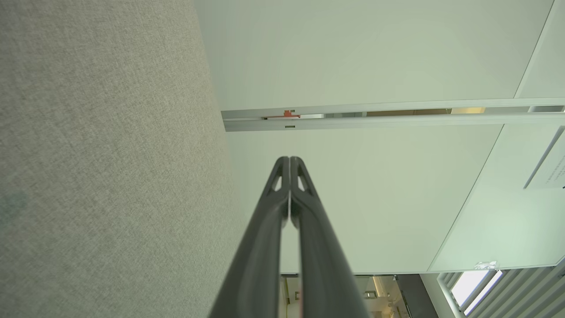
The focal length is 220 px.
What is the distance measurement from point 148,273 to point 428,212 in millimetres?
1080

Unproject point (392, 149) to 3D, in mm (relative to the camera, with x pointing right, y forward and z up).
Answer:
(406, 791, 4)

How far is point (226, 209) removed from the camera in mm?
408

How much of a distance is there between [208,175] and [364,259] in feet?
3.582

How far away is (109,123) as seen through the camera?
166 millimetres

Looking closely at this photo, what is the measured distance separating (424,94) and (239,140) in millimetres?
645

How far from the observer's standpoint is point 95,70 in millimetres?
156

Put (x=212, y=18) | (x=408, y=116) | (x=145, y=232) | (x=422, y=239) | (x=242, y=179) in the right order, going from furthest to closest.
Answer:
(x=422, y=239) > (x=242, y=179) > (x=408, y=116) > (x=212, y=18) > (x=145, y=232)

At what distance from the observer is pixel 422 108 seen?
732 millimetres

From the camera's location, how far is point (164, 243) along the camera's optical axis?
0.226 meters

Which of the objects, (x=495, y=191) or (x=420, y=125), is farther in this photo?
(x=495, y=191)

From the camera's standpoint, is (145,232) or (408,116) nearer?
(145,232)

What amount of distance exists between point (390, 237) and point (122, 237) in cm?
112.9

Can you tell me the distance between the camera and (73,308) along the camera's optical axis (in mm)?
134

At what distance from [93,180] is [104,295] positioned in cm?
9.0

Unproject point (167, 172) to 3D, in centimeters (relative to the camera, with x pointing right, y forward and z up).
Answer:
(-12.6, 23.4, -2.3)

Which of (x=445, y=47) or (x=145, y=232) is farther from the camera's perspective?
(x=445, y=47)

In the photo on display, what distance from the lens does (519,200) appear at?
885mm

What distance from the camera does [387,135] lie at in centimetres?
76.6

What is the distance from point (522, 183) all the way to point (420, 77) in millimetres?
708

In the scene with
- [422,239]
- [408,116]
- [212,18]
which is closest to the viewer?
[212,18]

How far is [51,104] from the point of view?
12.6cm

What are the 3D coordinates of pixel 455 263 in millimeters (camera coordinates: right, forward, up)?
(941, 1132, -614)
